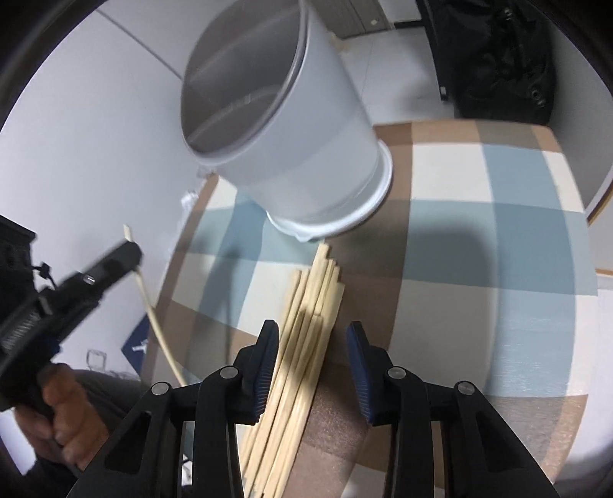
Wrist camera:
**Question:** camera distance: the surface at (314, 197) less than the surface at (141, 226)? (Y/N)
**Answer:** Y

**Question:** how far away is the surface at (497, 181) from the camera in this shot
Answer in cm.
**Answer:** 12.4cm

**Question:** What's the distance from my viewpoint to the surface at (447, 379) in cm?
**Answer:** 10.4cm

